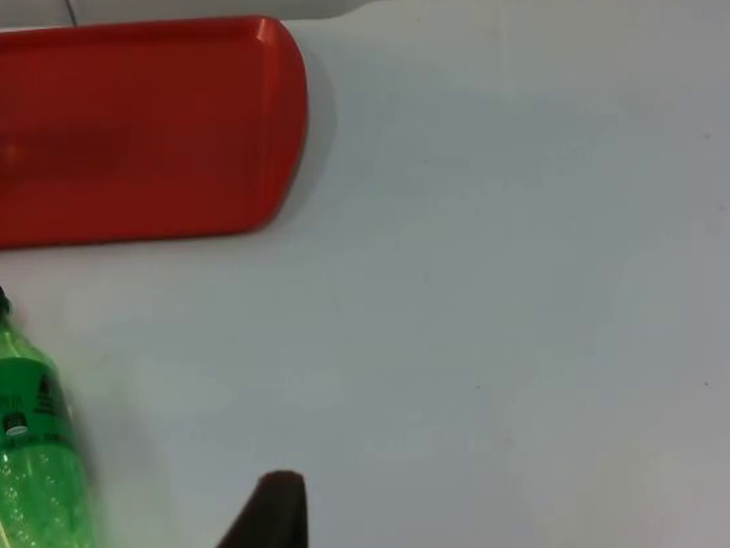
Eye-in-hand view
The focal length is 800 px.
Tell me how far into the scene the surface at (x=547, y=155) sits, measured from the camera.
Approximately 59.4 cm.
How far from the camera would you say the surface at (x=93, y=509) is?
Approximately 42.0 cm.
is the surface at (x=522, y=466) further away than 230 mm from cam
Yes.
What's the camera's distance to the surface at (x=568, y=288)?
Approximately 50.9 cm.
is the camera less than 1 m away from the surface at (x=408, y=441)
Yes.
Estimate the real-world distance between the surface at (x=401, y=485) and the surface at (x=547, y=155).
Approximately 28.5 cm.
